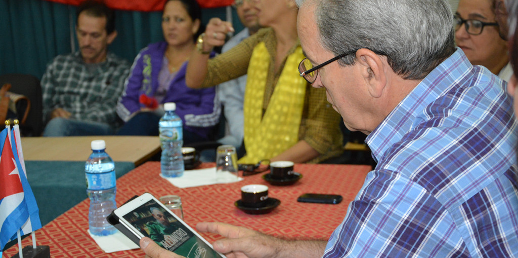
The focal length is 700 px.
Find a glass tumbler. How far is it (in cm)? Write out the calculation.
Position in the image: (226, 164)
Edges: (225, 145), (227, 182)
Apparent size = sqrt((227 - 225)**2 + (182 - 145)**2) = 37 px
True size ~ 10.2 cm
Depth = focal length * true size / apparent size = 700 * 10.2 / 37 = 193.0 cm
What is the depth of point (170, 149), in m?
2.051
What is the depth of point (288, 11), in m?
2.416
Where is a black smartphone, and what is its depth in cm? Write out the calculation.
Position in the image: (320, 198)
Edges: (297, 198), (341, 198)
Apparent size = 341 - 297 = 44 px
True size ~ 10.8 cm
Depth = focal length * true size / apparent size = 700 * 10.8 / 44 = 171.8 cm
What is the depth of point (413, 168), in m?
1.152
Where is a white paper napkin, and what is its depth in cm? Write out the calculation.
Position in the image: (200, 178)
Edges: (162, 177), (242, 178)
Apparent size = sqrt((242 - 162)**2 + (178 - 177)**2) = 80 px
True size ~ 22.0 cm
Depth = focal length * true size / apparent size = 700 * 22.0 / 80 = 192.5 cm
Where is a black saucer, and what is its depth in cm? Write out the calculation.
Position in the image: (259, 210)
Edges: (234, 206), (280, 203)
Apparent size = sqrt((280 - 234)**2 + (206 - 203)**2) = 46 px
True size ~ 10.7 cm
Depth = focal length * true size / apparent size = 700 * 10.7 / 46 = 162.8 cm
